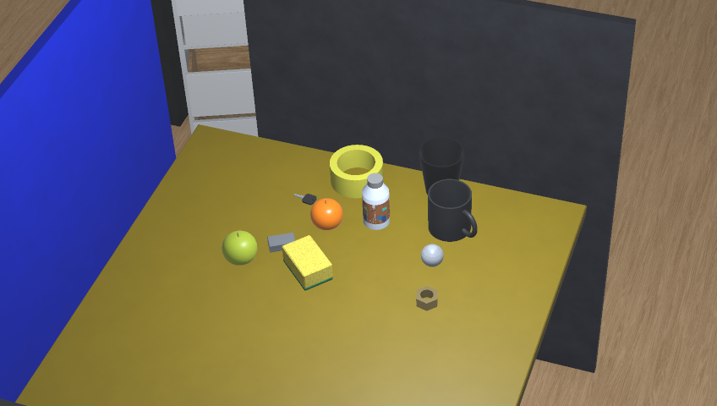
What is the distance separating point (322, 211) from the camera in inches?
110.32

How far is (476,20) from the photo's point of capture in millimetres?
3031

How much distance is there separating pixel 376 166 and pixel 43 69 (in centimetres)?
69.5

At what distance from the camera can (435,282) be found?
8.950ft

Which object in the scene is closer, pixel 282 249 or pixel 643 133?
pixel 282 249

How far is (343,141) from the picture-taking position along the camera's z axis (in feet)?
11.142

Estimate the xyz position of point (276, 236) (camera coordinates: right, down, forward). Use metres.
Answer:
(-0.158, 0.064, 2.808)

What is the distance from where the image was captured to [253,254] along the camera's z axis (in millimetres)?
2754

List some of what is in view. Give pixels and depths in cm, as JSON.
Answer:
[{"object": "block", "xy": [279, 241], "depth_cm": 279.7}]

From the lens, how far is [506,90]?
123.17 inches

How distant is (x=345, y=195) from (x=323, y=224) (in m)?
0.120

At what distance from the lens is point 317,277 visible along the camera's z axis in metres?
2.718

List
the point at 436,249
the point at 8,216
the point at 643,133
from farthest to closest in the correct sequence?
the point at 643,133
the point at 436,249
the point at 8,216

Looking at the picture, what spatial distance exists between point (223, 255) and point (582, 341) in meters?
1.163

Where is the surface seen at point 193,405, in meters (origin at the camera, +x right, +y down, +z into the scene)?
(-0.286, 0.350, 2.537)

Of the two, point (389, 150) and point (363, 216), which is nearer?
point (363, 216)

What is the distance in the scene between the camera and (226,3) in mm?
3663

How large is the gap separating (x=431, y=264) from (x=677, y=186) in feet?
5.190
